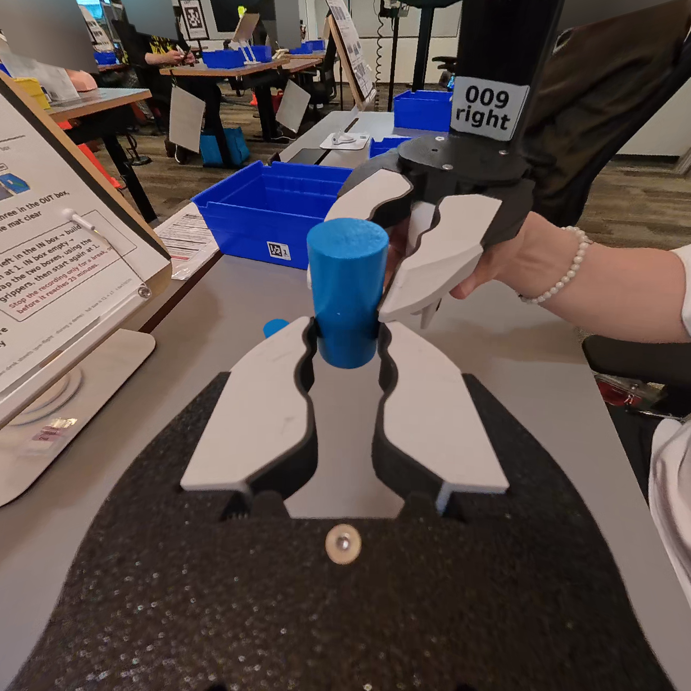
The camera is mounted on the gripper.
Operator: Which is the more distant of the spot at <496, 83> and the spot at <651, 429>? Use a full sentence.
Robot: When the spot at <496, 83> and the spot at <651, 429> are compared by camera distance, the farther is the spot at <651, 429>.
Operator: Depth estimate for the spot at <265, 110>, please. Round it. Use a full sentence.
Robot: The distance from the camera to the spot at <265, 110> comes out to 11 feet.
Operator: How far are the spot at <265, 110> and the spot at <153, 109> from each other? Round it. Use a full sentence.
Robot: Going straight from the spot at <265, 110> to the spot at <153, 109> covers 4 feet.
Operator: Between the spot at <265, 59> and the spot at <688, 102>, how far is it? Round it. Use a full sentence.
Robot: The actual distance between the spot at <688, 102> and the spot at <265, 59> is close to 13 feet.
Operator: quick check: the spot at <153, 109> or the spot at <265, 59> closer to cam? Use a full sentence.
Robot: Of the spot at <153, 109> and the spot at <265, 59>, the camera is closer to the spot at <265, 59>.
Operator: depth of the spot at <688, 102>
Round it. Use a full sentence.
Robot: The distance between the lens and the spot at <688, 102> is 8 feet.
